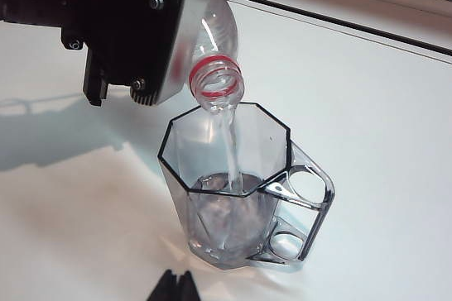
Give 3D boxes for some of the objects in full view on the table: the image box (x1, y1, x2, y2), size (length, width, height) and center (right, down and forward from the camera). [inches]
clear plastic pitcher: [158, 103, 334, 269], [3.8, 2.7, 3.9], [0.5, 1.2, 10.2] in

